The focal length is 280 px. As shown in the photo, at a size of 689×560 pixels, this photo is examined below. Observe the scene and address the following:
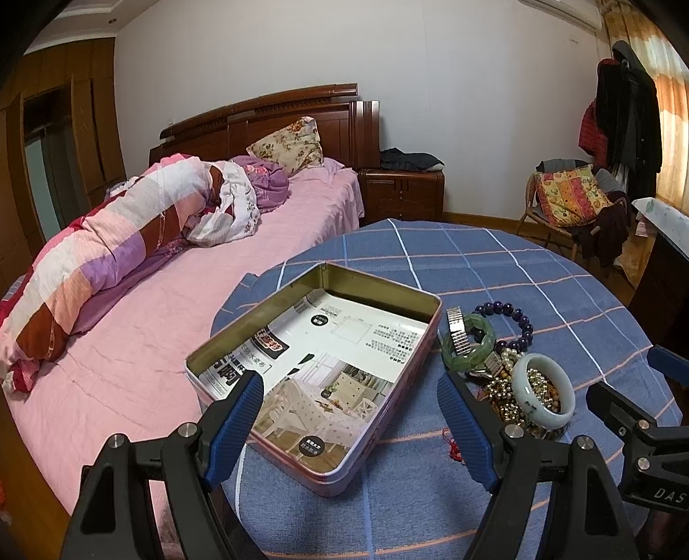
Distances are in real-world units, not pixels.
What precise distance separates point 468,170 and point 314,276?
1962mm

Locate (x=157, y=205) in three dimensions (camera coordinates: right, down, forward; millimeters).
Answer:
(-590, -248, 703)

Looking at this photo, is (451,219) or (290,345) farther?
(451,219)

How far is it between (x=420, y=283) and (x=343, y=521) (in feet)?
0.957

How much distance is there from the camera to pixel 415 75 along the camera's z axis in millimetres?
1495

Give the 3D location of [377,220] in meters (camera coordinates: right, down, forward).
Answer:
(0.210, -0.387, 1.753)

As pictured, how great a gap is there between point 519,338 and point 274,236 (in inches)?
30.99

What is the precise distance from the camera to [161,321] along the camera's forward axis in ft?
1.759

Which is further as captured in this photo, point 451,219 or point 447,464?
point 451,219

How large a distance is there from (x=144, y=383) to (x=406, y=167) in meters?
1.737

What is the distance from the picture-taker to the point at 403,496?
139mm

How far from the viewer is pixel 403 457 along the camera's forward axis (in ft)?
0.552

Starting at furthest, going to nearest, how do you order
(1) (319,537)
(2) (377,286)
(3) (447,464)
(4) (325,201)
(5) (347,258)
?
(4) (325,201), (5) (347,258), (2) (377,286), (3) (447,464), (1) (319,537)

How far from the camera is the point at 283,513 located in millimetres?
129

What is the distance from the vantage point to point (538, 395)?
0.535 ft

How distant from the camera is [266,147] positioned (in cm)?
158.1

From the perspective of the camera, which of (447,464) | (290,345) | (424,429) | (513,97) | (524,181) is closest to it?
(447,464)

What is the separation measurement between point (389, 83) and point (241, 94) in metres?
1.129

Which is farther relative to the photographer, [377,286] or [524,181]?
[524,181]

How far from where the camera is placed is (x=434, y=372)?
0.780ft

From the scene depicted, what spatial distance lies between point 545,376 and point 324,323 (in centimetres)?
23.5

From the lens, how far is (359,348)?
0.863ft

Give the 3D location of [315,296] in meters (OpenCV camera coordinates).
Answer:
(-0.035, 0.020, 0.329)
